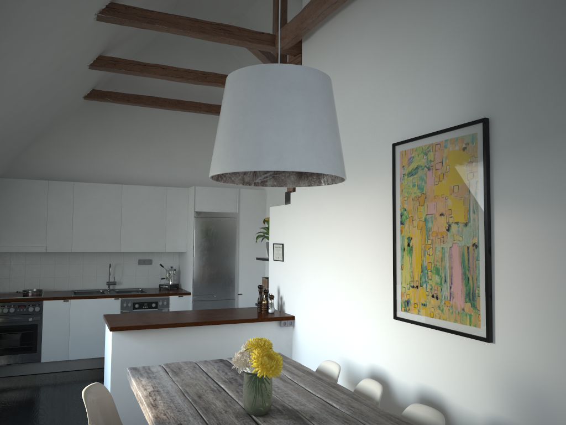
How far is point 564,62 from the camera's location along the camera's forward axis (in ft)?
7.34

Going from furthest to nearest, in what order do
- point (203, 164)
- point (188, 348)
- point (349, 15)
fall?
point (203, 164) > point (188, 348) > point (349, 15)

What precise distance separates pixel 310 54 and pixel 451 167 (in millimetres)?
2248

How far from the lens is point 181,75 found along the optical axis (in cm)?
568

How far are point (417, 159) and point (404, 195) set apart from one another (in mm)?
253

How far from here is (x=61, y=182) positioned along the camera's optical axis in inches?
248

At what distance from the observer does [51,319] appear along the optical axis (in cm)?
593

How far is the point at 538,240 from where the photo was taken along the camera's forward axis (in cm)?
233

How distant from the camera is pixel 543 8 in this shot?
234 centimetres

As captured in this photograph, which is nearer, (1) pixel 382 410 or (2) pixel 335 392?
(1) pixel 382 410

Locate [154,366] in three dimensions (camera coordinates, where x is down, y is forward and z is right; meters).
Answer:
(1.04, 3.31, -0.87)

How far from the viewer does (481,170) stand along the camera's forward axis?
2.62 meters

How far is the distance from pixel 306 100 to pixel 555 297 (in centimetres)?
145

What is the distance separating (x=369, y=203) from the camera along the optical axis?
3619 millimetres

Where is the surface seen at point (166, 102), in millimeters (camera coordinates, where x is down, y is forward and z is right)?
(-1550, 6924, -1651)

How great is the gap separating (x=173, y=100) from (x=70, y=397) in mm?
4042

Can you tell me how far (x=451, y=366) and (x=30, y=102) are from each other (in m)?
4.24

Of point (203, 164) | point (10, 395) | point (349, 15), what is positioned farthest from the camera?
point (203, 164)

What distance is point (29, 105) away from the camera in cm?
468

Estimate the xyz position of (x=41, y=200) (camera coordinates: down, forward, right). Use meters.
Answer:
(-0.15, 6.21, -3.05)

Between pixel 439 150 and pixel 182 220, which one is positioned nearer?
pixel 439 150

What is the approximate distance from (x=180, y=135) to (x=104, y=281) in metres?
2.41

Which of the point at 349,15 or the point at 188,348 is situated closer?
the point at 349,15
